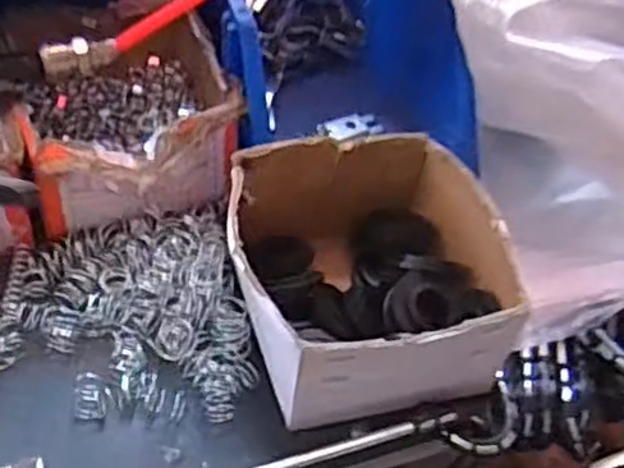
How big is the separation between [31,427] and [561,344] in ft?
1.003

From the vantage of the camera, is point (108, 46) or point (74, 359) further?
point (108, 46)

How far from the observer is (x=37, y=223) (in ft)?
1.578

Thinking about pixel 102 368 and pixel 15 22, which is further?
pixel 15 22

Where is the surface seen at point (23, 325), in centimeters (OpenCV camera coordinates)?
(-16.7, 5.3, 43.2)

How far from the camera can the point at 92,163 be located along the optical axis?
45.3cm

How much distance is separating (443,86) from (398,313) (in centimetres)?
16.6

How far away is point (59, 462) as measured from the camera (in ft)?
1.284

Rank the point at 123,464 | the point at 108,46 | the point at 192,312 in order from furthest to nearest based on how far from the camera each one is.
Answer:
the point at 108,46 > the point at 192,312 > the point at 123,464

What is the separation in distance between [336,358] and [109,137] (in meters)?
0.258

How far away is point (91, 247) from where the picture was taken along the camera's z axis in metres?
0.471

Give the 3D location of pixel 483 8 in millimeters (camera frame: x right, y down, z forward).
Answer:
(91, -120, 447)

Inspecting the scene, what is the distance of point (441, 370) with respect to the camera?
40.3 cm

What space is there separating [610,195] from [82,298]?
1.062 ft

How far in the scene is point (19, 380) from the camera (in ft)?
1.366

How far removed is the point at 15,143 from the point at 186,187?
10.5 cm

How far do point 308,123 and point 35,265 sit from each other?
221 millimetres

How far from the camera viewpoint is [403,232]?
0.467 meters

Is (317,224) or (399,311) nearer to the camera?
(399,311)

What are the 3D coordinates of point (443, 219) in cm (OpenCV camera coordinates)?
(7.7, -0.7, 47.8)

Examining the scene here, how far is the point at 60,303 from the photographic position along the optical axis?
0.442 m

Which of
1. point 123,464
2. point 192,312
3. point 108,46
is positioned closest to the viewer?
point 123,464

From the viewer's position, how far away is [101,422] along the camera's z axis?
40.5 cm
